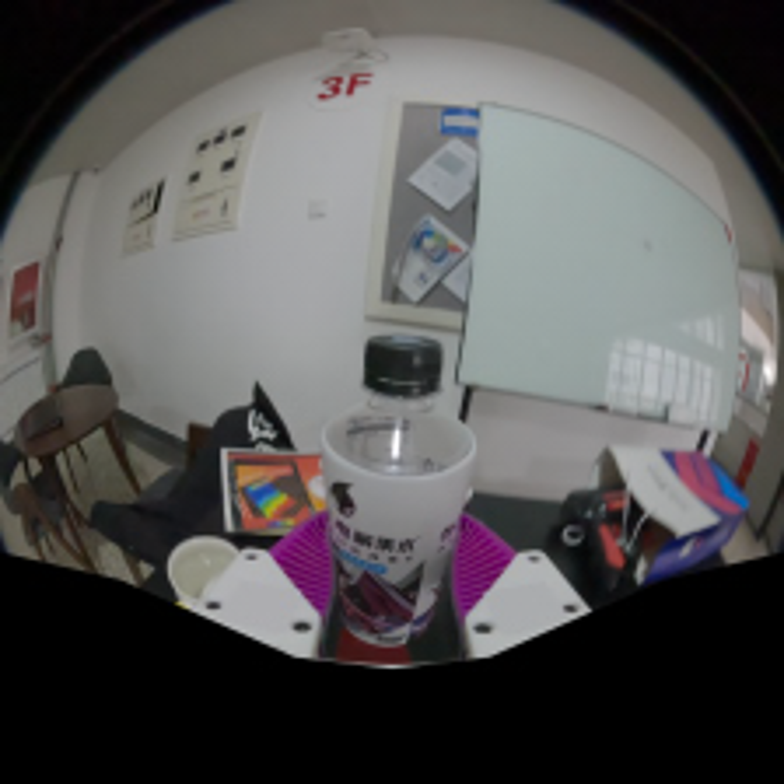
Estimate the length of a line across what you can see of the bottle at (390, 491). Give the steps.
Physical size ≈ 4.7 cm
Edges: (330, 491), (467, 491)
Apparent size = 467 − 330 = 137 px
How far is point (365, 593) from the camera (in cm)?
11.3
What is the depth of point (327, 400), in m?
1.351
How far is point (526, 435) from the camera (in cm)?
120.2
